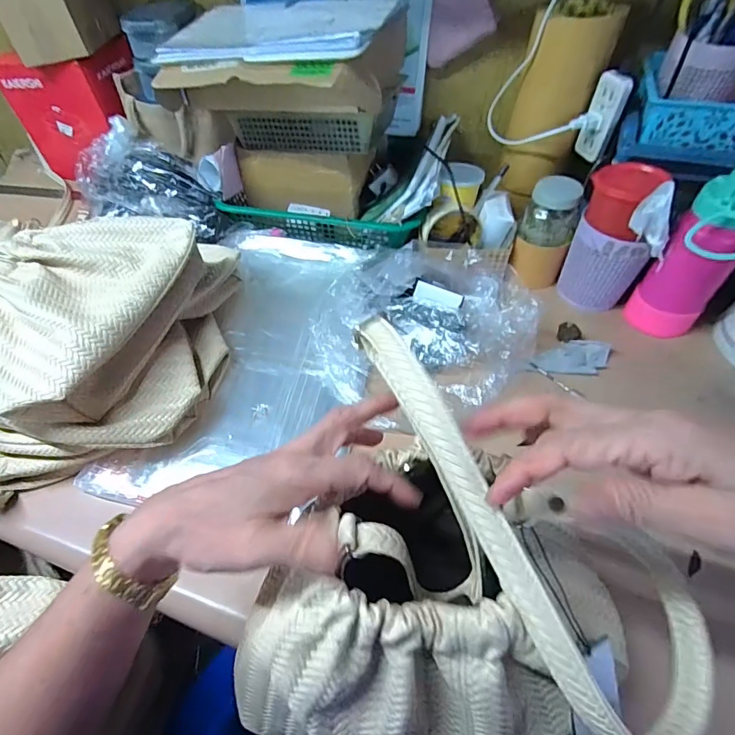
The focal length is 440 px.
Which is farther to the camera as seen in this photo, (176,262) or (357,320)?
(357,320)

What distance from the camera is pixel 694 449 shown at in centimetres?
19.9

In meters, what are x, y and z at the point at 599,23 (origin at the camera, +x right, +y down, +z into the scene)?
(0.269, -0.409, 0.587)

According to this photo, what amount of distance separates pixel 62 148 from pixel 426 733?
1142 mm

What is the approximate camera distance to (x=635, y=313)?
0.66 m

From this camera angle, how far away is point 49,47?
69.4 cm

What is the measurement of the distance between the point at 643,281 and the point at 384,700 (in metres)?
0.59

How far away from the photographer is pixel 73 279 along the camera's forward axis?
480 millimetres

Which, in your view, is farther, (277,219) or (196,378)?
(277,219)

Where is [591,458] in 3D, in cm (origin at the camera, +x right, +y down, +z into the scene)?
(9.7, 4.2, 21.3)

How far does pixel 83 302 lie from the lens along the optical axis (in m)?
0.45

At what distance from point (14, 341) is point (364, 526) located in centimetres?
42.2

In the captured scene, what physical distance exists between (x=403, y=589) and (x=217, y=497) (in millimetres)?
127

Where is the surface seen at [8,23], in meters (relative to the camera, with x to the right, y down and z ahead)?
(-0.586, -0.557, 0.666)

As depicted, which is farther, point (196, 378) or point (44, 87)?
point (44, 87)

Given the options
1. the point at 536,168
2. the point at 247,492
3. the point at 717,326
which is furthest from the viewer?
the point at 536,168

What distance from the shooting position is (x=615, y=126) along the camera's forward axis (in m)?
0.62

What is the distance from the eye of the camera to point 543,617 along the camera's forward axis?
22.7 centimetres

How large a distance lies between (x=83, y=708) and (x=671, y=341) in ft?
2.38

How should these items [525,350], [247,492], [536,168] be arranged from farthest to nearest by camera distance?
[536,168]
[525,350]
[247,492]

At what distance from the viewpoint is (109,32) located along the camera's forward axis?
74.3 centimetres

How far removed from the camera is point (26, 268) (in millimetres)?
480

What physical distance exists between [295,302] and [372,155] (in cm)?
29.1
